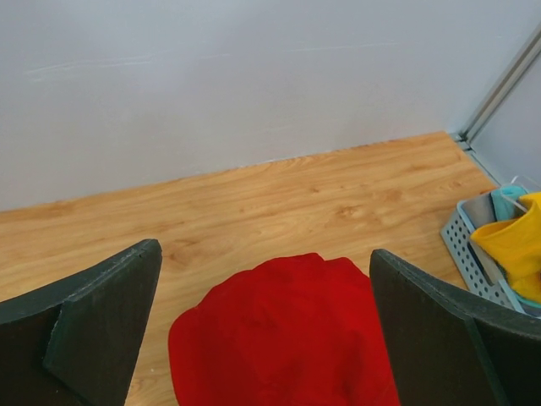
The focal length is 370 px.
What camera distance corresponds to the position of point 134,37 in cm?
43.7

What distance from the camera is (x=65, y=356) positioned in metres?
0.079

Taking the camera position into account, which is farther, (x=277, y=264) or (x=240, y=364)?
(x=277, y=264)

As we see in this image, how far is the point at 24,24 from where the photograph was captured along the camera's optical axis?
1.258 ft

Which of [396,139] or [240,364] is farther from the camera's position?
[396,139]

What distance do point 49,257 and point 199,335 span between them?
1.037 feet

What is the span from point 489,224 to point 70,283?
580 mm

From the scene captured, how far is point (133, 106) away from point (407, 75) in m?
0.486

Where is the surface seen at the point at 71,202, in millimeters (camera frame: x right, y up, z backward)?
(-327, 1, -591)

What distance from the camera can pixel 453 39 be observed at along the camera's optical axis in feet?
2.115

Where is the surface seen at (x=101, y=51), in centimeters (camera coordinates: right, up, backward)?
(-20.3, 18.2, -43.5)

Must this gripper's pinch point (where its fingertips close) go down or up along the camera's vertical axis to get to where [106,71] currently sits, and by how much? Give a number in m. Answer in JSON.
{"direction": "up", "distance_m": 0.186}

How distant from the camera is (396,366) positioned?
0.117 meters

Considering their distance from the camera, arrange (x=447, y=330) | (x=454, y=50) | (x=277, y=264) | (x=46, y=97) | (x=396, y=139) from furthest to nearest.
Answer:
1. (x=396, y=139)
2. (x=454, y=50)
3. (x=46, y=97)
4. (x=277, y=264)
5. (x=447, y=330)

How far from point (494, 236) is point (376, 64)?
0.331m

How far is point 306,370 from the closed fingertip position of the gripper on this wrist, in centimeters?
16.3

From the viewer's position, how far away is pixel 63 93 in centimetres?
45.7

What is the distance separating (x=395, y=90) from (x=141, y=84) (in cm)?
46.1

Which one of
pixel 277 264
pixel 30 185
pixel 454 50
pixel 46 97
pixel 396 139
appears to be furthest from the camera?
pixel 396 139

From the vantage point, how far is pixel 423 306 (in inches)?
3.82

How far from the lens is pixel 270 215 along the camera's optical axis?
0.640 m

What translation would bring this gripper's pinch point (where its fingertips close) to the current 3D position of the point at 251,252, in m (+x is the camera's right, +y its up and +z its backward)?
(-0.028, -0.060, -0.440)

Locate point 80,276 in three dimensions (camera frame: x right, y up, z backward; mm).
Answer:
(-53, -20, -100)

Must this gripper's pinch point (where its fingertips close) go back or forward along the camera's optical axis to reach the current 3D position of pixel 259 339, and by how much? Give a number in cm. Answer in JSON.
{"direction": "forward", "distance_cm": 13.5}

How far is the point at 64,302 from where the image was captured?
81mm

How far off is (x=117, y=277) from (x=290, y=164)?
2.063 ft

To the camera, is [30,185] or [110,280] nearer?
[110,280]
